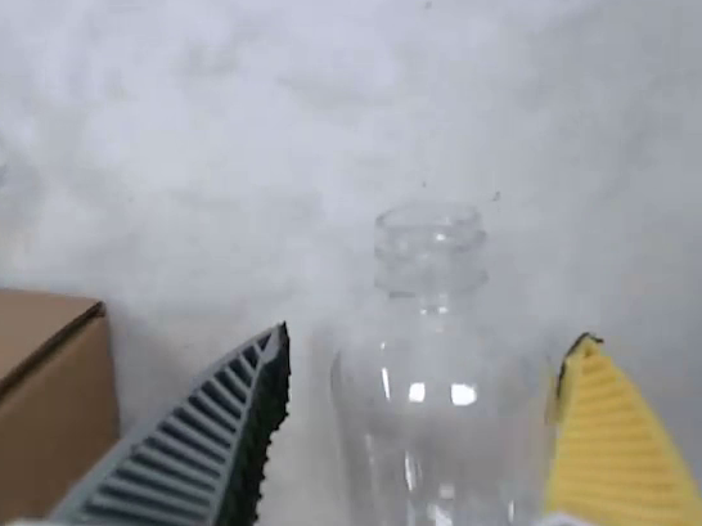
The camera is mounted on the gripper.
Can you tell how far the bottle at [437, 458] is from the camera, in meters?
0.16 m
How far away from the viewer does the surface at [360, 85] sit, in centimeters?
13 cm
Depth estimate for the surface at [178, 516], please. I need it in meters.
0.08 m
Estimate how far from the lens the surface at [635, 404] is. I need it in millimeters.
102 mm
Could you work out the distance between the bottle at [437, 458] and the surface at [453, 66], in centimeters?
10 cm
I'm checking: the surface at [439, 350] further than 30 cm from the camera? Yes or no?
No
